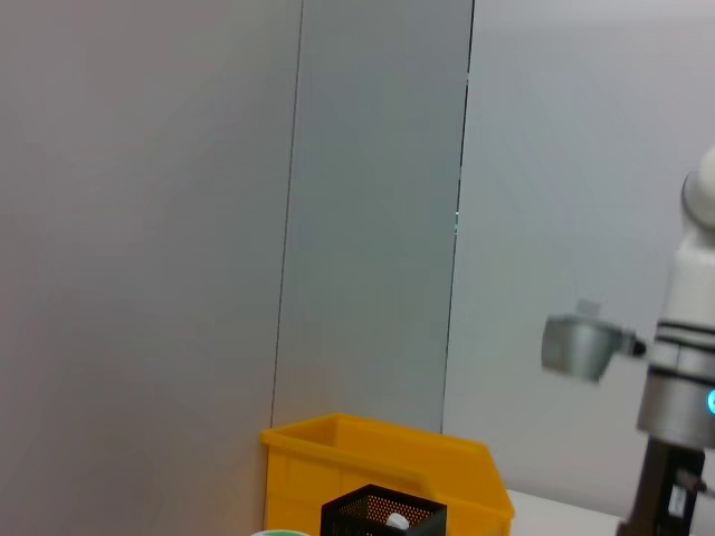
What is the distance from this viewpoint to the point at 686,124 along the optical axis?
88.4 centimetres

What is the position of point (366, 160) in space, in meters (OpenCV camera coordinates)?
(0.021, -0.131, 0.802)

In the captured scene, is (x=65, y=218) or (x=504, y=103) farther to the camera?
(x=504, y=103)

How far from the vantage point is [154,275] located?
0.545 meters

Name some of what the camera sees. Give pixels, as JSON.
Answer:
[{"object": "trash can", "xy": [380, 451]}]

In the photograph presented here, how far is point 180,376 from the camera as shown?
578 mm

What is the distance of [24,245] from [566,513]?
0.729 metres

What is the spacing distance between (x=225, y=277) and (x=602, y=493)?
2.018 feet

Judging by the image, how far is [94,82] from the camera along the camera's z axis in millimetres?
486

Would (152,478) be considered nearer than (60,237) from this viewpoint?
No

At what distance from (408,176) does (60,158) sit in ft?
1.655

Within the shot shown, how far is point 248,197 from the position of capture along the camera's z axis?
0.631 metres

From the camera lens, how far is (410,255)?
911 millimetres

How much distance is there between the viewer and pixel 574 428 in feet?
3.073

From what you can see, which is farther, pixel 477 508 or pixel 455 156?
pixel 455 156

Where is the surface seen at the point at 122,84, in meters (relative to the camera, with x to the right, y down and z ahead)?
(-0.168, -0.138, 0.507)

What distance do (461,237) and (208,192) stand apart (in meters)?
0.528

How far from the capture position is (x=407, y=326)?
36.08 inches
